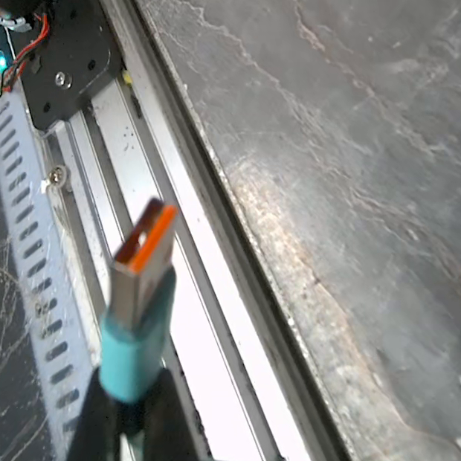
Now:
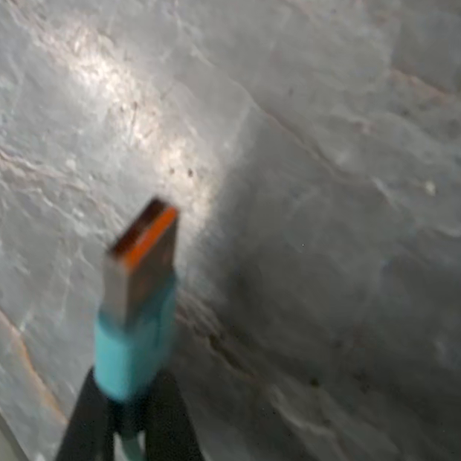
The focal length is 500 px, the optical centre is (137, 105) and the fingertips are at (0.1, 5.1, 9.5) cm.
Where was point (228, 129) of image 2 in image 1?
out of view
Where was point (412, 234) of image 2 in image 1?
out of view
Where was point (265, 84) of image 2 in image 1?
out of view
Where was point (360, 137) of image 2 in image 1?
out of view
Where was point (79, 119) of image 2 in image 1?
[422, 181]
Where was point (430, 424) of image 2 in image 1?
out of view
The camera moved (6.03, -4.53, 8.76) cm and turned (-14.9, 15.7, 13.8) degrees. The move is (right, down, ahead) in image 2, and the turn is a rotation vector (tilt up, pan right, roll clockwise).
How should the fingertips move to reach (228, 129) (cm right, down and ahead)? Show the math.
In image 1: out of view, so can't triangulate
Depth by eye ≈ 9.6 cm
Right of the camera = (x - centre x) · depth / focal length = (228 - 137) · 9.6 / 500 = 1.7 cm
Down from the camera = (y - centre y) · depth / focal length = (129 - 105) · 9.6 / 500 = 0.5 cm
From the fingertips = (right, down, depth) - fingertips = (1.7, 0.5, 9.6) - (0.1, 5.1, 9.5) = (1.6, -4.6, 0.1) cm
Is that point where the fingertips would close? no
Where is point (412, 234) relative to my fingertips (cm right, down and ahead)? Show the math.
In image 1: out of view, so can't triangulate
Depth by eye ≈ 8.5 cm
Right of the camera = (x - centre x) · depth / focal length = (412 - 137) · 8.5 / 500 = 4.7 cm
Down from the camera = (y - centre y) · depth / focal length = (234 - 105) · 8.5 / 500 = 2.2 cm
From the fingertips = (right, down, depth) - fingertips = (4.7, 2.2, 8.5) - (0.1, 5.1, 9.5) = (4.6, -2.9, -1.0) cm
Is that point where the fingertips would close? no
